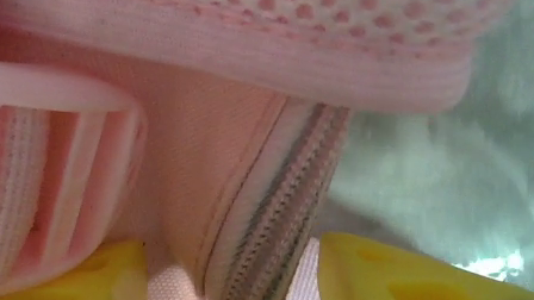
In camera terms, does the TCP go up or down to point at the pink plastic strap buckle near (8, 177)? Up.
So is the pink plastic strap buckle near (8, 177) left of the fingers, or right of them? Left.
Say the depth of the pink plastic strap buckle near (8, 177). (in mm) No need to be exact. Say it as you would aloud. Sixty-six millimetres.
